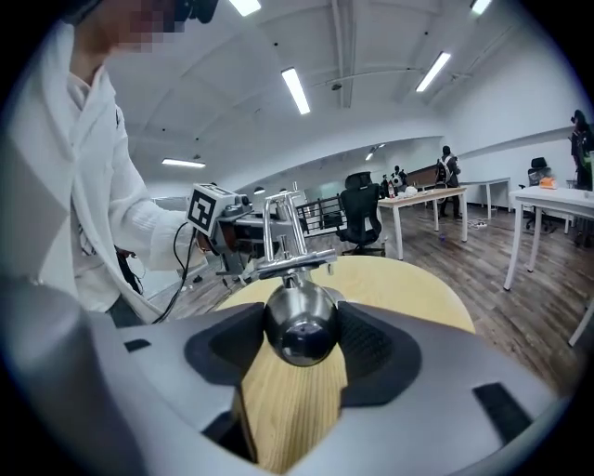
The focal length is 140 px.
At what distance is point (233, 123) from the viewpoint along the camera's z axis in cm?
303.8

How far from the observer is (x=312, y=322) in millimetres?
66

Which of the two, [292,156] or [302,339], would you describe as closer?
[302,339]

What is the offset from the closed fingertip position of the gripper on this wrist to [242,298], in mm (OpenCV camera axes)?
(-171, 154, 300)

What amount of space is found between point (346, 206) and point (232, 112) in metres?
3.67

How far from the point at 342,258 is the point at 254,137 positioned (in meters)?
4.78

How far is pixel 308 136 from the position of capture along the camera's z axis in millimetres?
3539

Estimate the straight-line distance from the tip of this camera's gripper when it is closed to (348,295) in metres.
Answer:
0.27

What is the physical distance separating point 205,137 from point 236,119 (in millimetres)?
1080

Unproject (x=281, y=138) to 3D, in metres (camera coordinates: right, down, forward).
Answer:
(-0.501, -2.841, 3.699)

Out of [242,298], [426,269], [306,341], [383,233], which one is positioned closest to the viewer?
[306,341]

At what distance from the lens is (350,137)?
3.30 metres

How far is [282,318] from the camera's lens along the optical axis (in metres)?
0.07

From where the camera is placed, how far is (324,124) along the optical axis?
10.932 feet

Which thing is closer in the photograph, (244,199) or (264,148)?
(244,199)

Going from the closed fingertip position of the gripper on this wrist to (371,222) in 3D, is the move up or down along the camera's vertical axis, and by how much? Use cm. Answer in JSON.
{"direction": "up", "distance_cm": 19.3}

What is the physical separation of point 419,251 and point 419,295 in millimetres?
1973

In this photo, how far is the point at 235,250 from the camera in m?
0.22

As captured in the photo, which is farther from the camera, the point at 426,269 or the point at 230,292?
the point at 230,292

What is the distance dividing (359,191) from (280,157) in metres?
3.30

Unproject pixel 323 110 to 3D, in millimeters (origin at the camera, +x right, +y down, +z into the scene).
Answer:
(710, -3526, 3183)

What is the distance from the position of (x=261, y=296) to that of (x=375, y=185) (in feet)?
5.34

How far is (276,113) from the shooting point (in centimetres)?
315.4

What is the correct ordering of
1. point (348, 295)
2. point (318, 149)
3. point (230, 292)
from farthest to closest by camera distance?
point (318, 149) → point (230, 292) → point (348, 295)

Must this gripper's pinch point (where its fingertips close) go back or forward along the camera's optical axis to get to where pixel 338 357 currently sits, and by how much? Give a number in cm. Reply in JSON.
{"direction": "forward", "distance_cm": 6.3}

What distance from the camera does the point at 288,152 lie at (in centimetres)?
380.6

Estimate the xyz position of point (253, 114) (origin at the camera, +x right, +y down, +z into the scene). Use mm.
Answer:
(-1190, -3182, 2972)
